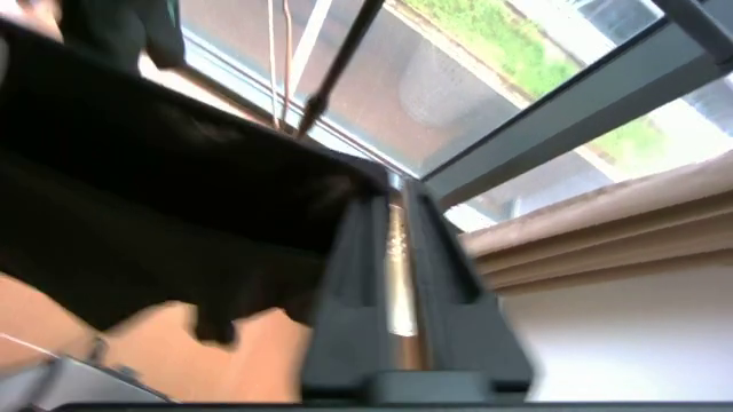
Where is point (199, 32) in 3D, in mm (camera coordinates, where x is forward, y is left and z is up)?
(1452, 653, 698)

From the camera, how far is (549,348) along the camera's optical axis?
4.102ft

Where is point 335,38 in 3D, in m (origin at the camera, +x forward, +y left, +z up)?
(1.228, 0.098, 0.567)

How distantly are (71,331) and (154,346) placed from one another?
221 millimetres

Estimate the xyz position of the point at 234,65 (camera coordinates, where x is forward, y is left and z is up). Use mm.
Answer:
(1445, 511, 560)

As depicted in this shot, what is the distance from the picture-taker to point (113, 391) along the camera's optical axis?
819 millimetres

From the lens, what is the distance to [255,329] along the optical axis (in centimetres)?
124.4

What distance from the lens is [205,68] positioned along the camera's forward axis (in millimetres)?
1404

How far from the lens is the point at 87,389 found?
31.60 inches

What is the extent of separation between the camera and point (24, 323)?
100.1 centimetres

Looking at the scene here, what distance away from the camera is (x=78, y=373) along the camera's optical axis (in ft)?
2.653

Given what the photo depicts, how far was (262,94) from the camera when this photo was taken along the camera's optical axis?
146.4 cm

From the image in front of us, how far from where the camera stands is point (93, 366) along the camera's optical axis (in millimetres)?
831
